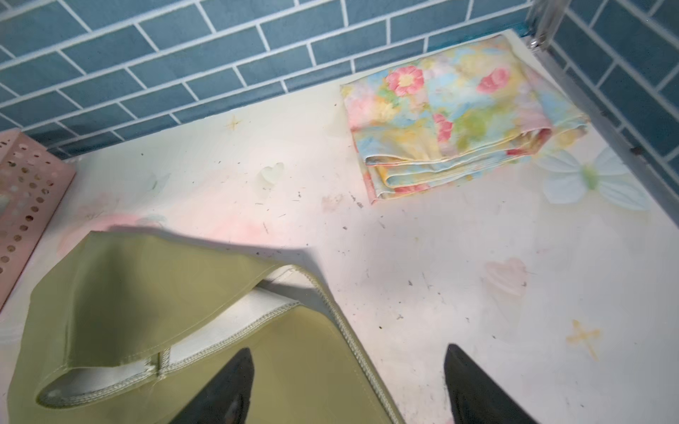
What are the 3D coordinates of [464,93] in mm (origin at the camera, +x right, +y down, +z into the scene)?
(147, -148, 294)

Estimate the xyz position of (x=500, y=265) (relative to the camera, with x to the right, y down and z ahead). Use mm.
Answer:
(150, 39, 232)

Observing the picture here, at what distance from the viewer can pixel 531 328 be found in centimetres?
20.6

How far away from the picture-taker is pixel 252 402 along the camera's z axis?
0.214 metres

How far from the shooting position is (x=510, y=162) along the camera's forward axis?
0.276m

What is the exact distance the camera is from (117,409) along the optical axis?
225 millimetres

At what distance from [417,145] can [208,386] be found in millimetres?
279

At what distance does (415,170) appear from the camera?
271 mm

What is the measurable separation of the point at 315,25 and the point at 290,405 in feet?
1.482

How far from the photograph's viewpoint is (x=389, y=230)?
26.8 cm

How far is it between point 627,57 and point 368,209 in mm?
365

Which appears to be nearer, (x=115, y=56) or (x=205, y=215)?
(x=205, y=215)

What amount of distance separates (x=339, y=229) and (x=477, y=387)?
21.3 cm

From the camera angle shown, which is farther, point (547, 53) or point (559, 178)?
point (547, 53)

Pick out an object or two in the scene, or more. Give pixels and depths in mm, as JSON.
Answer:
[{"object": "pastel floral skirt", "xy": [452, 124], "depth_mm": 287}]

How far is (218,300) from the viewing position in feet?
0.807

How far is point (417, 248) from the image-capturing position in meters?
0.254

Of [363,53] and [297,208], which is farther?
[363,53]
